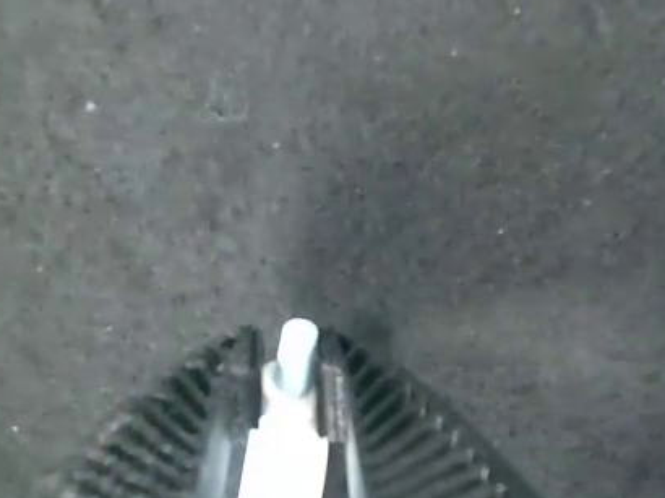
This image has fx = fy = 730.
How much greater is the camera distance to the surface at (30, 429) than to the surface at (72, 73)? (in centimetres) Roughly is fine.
roughly 2 cm
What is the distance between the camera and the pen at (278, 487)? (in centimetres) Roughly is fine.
roughly 14 cm
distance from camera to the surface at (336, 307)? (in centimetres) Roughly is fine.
roughly 13 cm
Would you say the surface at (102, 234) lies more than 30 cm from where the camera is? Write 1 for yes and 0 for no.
0
